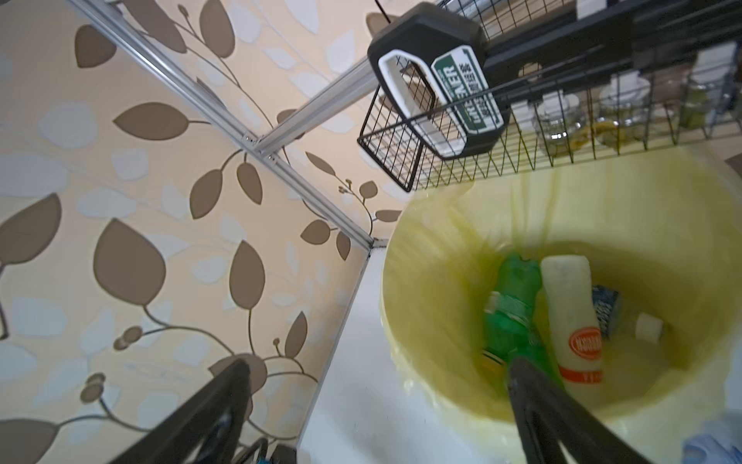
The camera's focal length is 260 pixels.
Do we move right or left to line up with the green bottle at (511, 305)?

right

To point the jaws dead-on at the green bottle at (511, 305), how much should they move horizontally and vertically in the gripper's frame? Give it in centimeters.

17.7 centimeters right, 15.3 centimeters down

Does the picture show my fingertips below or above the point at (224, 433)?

above

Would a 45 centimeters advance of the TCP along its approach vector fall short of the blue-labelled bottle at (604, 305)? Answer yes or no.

no

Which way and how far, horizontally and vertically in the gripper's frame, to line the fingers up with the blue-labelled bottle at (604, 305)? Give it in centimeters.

28.8 centimeters right, 14.4 centimeters down

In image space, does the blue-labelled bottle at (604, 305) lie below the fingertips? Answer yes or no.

no

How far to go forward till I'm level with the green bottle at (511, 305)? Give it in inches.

8.0 inches

